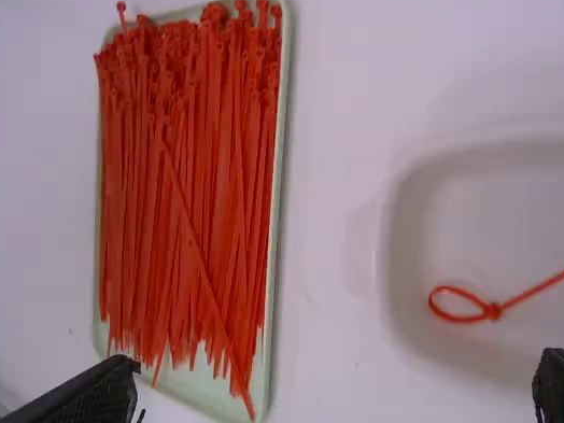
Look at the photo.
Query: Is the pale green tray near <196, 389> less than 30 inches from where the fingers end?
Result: yep
